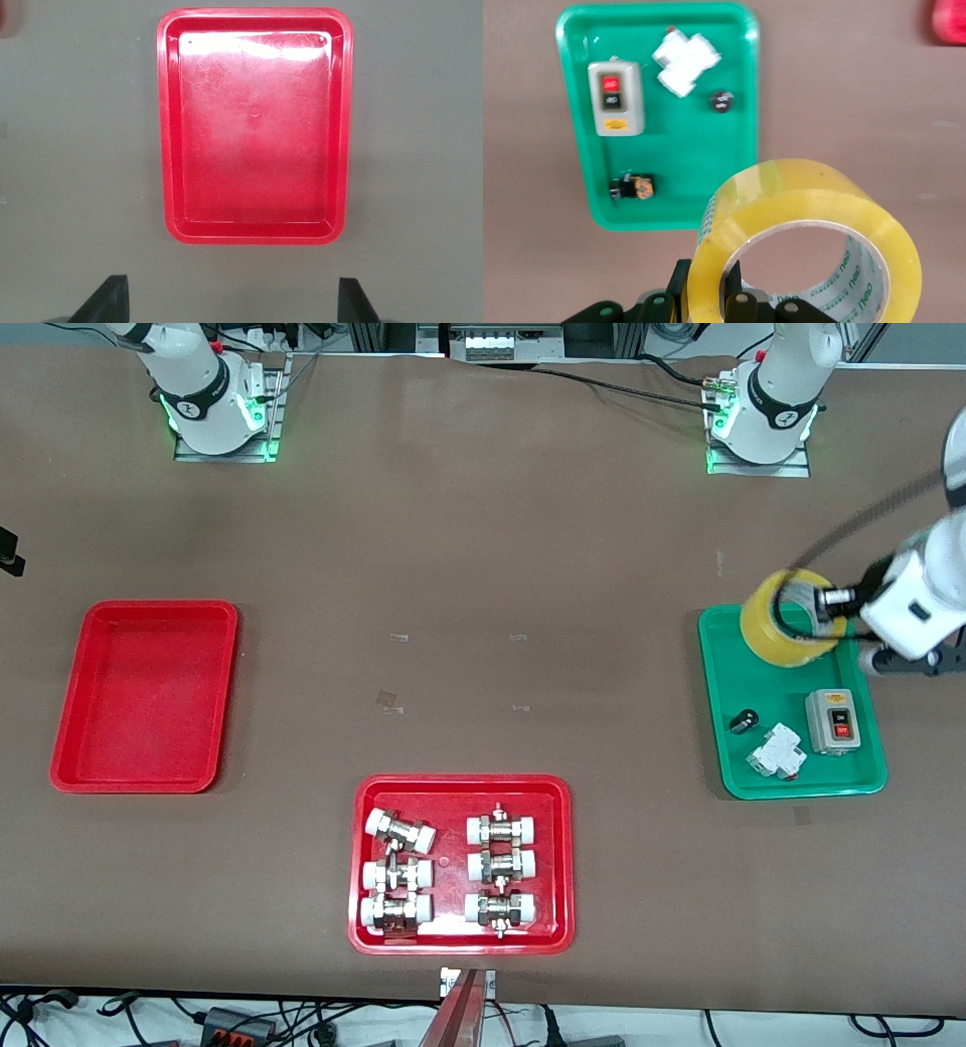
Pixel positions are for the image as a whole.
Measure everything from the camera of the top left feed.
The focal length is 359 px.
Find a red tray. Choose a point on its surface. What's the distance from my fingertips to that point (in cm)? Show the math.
Where the fingertips would meet: at (237, 286), depth ≈ 16.4 cm
Red tray: at (256, 17), depth ≈ 47.8 cm
Forward = object depth - fingertip depth = 47.8 - 16.4 = 31.4 cm
Right of the fingertips ≈ 0.5 cm
Down from the fingertips ≈ -24.4 cm
Straight-line distance = sqrt(forward^2 + right^2 + down^2) = sqrt(31.4^2 + 0.5^2 + (-24.4)^2) = 39.8 cm
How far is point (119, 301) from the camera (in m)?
0.142
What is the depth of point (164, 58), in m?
0.482
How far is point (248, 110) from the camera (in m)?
0.522
